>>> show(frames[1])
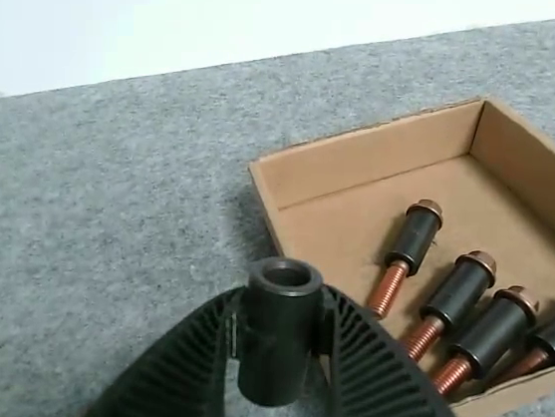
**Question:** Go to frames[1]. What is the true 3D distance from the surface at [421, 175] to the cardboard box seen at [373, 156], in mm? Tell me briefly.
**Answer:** roughly 37 mm

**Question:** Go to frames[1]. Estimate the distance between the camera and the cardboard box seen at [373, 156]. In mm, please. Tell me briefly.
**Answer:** Somewhere near 268 mm.

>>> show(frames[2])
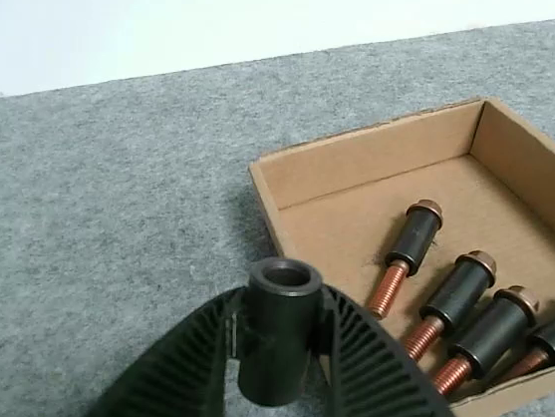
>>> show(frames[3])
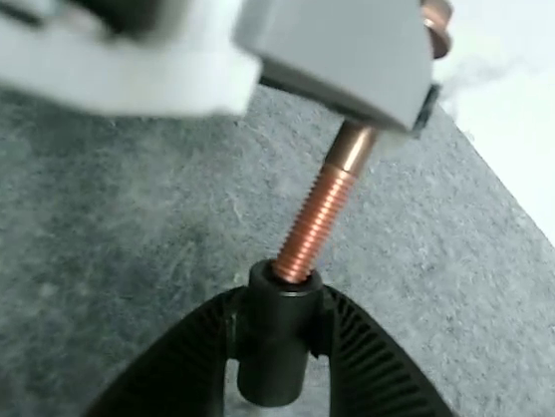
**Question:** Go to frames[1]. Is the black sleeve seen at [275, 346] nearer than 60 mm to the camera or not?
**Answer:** No

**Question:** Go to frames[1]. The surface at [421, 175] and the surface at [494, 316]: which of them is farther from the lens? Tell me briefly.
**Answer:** The surface at [421, 175] sits farther back.

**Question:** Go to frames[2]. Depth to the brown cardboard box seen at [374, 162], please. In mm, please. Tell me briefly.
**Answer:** I'd say 270 mm.

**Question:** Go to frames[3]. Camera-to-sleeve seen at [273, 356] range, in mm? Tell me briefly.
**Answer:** Maybe 107 mm.

